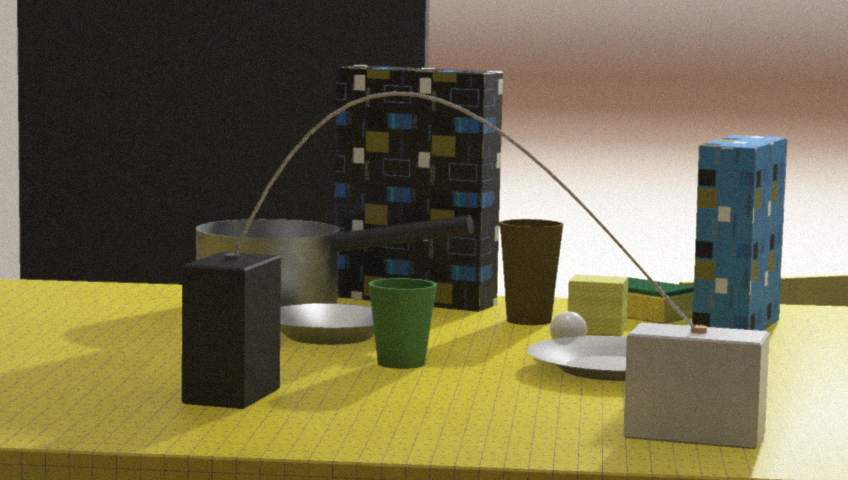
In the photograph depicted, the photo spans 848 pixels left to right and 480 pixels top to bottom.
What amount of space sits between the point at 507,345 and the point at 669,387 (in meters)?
0.445

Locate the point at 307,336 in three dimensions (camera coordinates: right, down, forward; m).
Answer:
(-0.125, 0.103, 2.101)

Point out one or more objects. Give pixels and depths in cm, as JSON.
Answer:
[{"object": "ball", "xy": [568, 326], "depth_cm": 209.2}, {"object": "box", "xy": [420, 178], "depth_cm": 233.8}]

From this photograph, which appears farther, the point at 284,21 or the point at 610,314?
the point at 284,21

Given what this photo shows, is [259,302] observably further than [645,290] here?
No

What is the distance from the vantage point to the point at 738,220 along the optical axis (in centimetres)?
215.3

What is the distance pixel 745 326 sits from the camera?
216.4 centimetres

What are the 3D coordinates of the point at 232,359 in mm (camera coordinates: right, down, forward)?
(-175, 109, 1794)

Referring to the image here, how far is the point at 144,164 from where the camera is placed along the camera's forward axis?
4.068 metres

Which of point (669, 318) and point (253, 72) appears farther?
point (253, 72)

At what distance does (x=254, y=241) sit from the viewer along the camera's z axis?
87.81 inches

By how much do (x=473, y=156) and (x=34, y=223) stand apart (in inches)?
78.90

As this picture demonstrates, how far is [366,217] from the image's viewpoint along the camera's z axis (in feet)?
7.795

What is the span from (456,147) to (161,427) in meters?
0.703

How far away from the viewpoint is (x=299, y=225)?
7.836 ft

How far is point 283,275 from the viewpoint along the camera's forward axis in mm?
2240

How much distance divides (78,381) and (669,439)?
586mm

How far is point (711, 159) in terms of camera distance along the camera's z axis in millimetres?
2157
